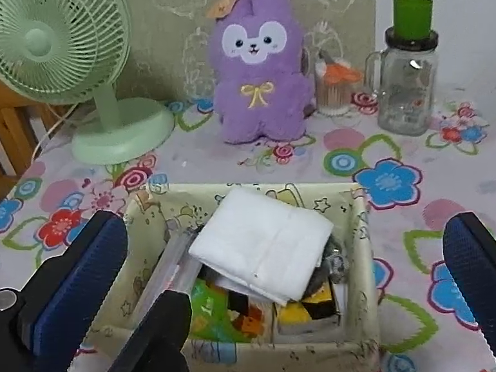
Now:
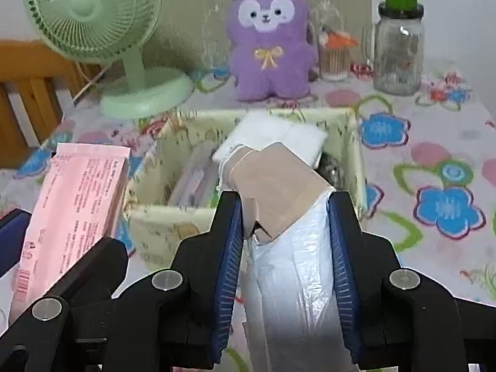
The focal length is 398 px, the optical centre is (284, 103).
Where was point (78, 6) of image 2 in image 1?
[32, 45]
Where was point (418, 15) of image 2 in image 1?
[431, 45]
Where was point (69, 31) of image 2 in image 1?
[26, 72]
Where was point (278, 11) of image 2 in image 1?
[268, 39]
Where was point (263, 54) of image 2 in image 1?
[251, 91]
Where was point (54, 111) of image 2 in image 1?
[28, 140]
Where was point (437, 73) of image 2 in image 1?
[449, 103]
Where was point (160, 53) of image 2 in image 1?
[136, 81]
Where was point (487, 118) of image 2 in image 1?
out of view
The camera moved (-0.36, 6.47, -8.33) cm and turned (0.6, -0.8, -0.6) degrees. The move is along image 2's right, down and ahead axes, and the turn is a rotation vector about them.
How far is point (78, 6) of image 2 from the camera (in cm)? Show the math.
In image 1: (32, 45)
Lens distortion: too large to triangulate
Estimated depth ≈ 47.5 cm
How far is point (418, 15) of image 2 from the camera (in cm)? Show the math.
In image 1: (431, 45)
Lens distortion: too large to triangulate
Estimated depth ≈ 56.0 cm
